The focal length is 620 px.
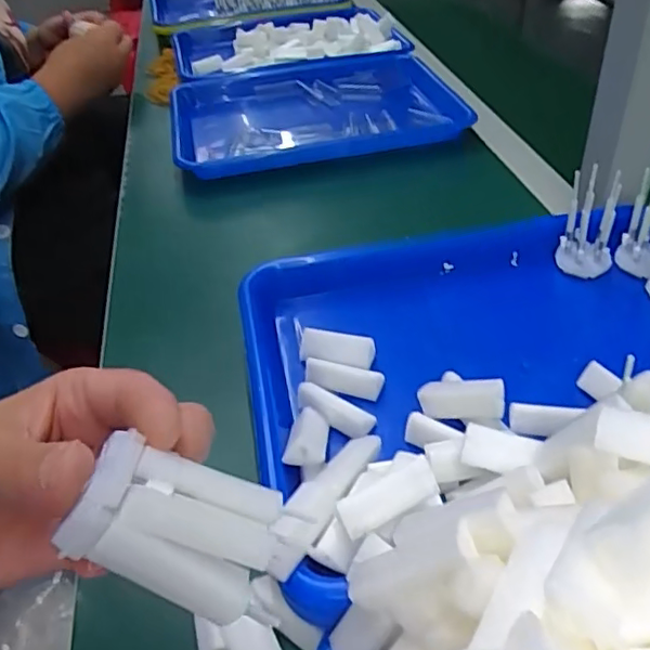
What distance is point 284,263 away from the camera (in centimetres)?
44.3

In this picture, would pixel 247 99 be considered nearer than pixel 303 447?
No

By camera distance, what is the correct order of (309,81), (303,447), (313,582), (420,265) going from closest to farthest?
(313,582), (303,447), (420,265), (309,81)

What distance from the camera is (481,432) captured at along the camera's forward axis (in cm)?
29.3

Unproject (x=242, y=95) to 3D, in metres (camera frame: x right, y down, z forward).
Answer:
(-0.112, -0.313, 0.844)

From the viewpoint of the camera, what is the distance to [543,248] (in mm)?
462

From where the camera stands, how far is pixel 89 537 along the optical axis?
0.179 m

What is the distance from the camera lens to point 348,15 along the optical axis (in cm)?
100.1

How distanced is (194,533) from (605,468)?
0.146 metres

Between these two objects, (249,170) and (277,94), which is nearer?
(249,170)

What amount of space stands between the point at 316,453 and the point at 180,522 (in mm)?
145

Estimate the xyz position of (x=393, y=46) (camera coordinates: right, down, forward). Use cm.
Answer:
(10.2, -41.3, 89.9)

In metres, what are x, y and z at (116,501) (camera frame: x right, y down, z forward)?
(-0.057, 0.048, 0.178)

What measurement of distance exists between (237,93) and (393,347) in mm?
519

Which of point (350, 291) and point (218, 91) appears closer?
point (350, 291)

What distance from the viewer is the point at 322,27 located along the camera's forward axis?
0.937m

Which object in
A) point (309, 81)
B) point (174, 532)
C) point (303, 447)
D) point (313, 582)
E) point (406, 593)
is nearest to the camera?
point (174, 532)

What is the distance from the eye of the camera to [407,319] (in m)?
0.480

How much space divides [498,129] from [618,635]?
2.089 feet

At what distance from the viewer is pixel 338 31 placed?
0.924 metres

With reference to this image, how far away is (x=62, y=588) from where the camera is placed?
83.6 cm

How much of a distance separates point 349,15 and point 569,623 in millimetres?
1019

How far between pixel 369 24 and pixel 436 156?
0.370 meters
